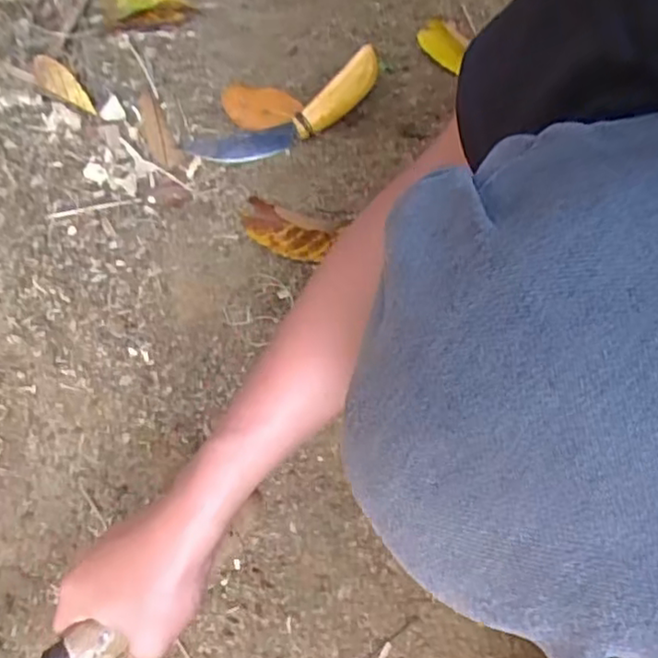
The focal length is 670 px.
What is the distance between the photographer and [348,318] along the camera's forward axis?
1.248ft

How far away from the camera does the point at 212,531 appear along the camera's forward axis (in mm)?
391

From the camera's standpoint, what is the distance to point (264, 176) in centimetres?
66.3

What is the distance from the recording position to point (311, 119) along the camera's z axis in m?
0.680

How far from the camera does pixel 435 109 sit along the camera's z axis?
27.79 inches

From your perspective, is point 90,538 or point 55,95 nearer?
point 90,538

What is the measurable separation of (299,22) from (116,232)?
319mm

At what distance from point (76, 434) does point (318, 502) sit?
218mm

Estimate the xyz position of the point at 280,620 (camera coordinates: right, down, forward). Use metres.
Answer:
(-0.038, 0.231, 0.528)

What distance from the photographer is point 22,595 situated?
52.9 cm

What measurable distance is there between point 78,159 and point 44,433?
0.858ft

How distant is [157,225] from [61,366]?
158mm

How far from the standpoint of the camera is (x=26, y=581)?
53.3 cm

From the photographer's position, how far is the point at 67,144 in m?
0.645

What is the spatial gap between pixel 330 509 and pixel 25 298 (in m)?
0.329

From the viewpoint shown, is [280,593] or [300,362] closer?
[300,362]

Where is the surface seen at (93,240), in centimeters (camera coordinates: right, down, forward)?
(-22.2, -8.4, 62.8)

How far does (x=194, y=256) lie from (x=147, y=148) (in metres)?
0.127

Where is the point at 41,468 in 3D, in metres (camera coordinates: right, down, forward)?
(-0.247, 0.120, 0.572)

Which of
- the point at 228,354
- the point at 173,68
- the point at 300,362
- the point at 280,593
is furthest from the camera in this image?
the point at 173,68

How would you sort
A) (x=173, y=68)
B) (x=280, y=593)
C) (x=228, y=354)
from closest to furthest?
(x=280, y=593)
(x=228, y=354)
(x=173, y=68)

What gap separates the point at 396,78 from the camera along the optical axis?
2.369ft

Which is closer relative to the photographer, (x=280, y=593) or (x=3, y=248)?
(x=280, y=593)
